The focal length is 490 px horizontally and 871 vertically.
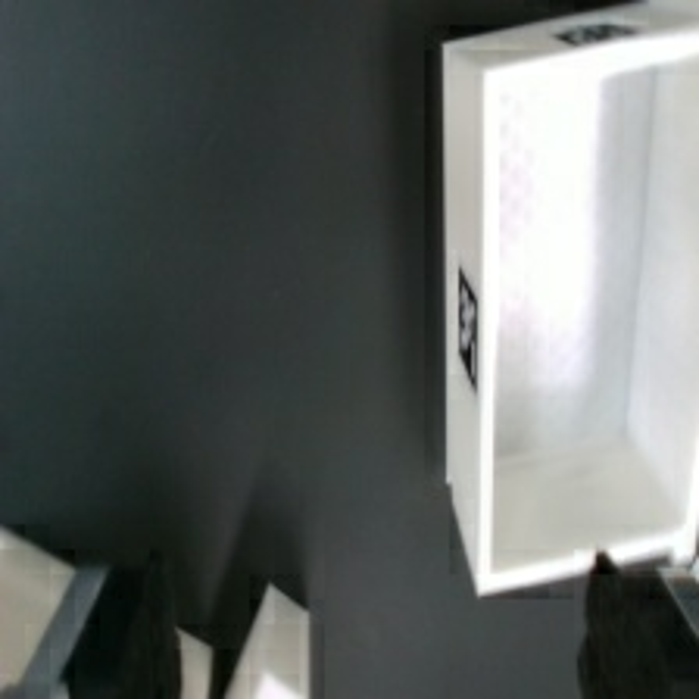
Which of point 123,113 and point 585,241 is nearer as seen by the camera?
point 123,113

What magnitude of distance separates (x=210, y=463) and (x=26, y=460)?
0.072 meters

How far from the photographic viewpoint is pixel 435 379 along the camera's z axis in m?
0.209

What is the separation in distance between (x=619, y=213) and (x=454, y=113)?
0.077m

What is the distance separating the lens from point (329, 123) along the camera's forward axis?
181 millimetres

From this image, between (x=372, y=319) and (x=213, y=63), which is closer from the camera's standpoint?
(x=213, y=63)

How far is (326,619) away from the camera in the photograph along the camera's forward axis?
232mm

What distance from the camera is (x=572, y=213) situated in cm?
19.5

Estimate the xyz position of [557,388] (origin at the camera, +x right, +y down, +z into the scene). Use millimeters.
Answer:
(87, 11, 212)

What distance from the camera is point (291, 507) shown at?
21.6cm

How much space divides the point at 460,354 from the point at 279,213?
0.245 feet

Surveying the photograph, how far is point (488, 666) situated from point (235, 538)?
13.1 centimetres

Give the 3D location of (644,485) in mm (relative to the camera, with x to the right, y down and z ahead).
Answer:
(117, 32, 201)

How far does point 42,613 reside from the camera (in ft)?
0.641

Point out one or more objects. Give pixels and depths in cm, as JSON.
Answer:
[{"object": "casing", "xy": [578, 313], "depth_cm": 20.5}]

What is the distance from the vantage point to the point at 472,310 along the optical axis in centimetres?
16.7

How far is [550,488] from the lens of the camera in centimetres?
20.4
